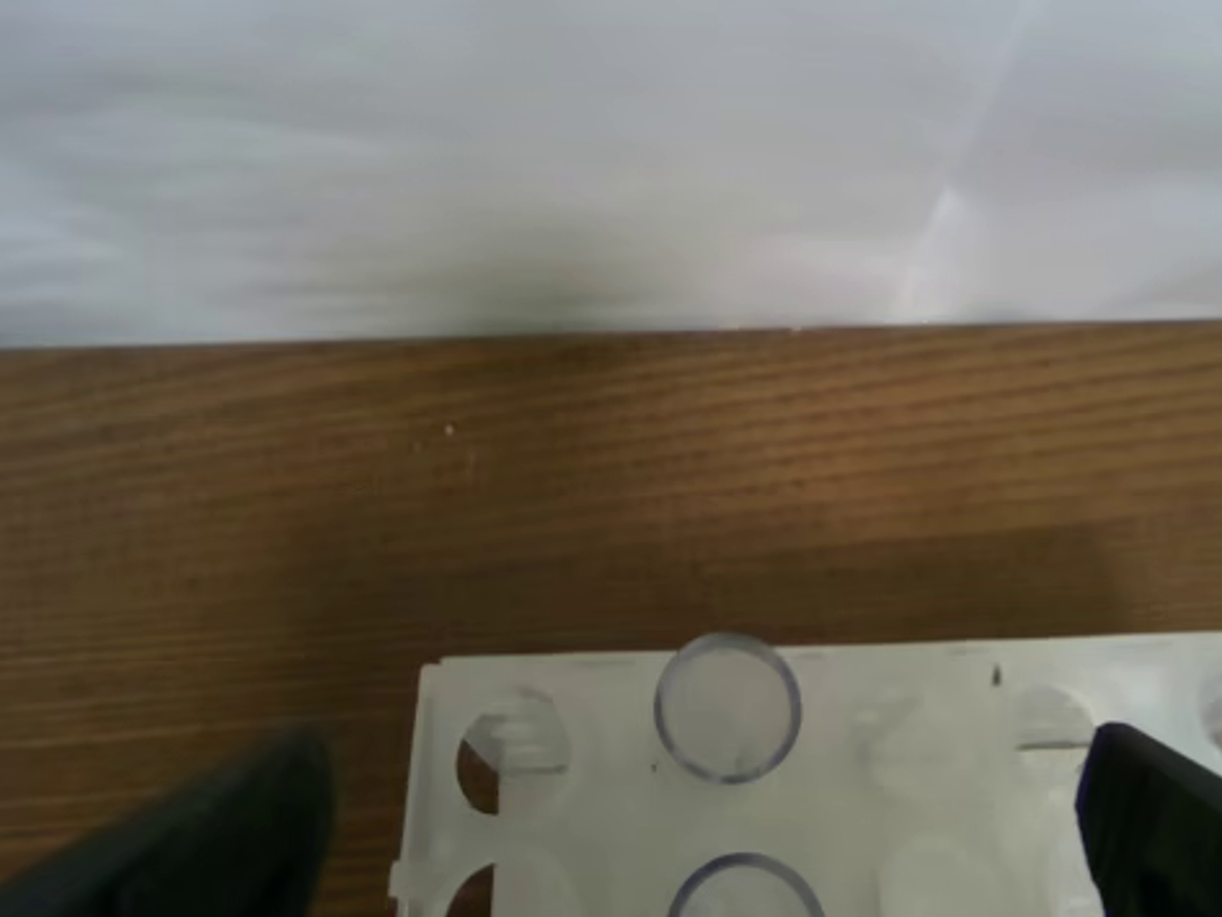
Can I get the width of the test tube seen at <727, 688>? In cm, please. 2 cm
